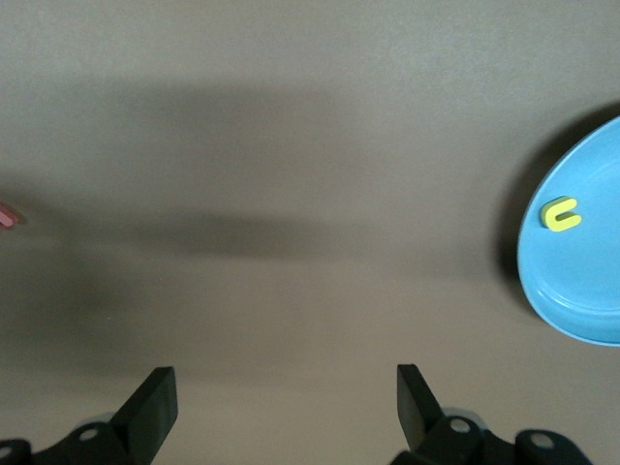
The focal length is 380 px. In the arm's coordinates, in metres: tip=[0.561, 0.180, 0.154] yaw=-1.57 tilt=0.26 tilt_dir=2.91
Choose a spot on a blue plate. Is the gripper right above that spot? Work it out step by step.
Blue plate: at (569, 241)
Spot straight below the gripper: (308, 237)
Error right in the picture ≈ 0.209 m
Error up in the picture ≈ 0.000 m
Picture right, in the arm's axes = (cos(yaw), sin(yaw)) = (cos(-1.57), sin(-1.57)) = (0.001, -1.000)
Picture up, in the arm's axes = (-sin(yaw), cos(yaw)) = (1.000, 0.001)
Move = error right * picture right + error up * picture up = 0.209 * (0.001, -1.000) + 0.000 * (1.000, 0.001) = (0.000, -0.209) m
New position = tip + move = (0.561, 0.180) + (0.000, -0.209) = (0.561, -0.029) m
Length of the move = sqrt(0.000^2 + (-0.209)^2) = 0.209 m
Lined up (within 0.02 m)? 0.209 >= 0.02, so no
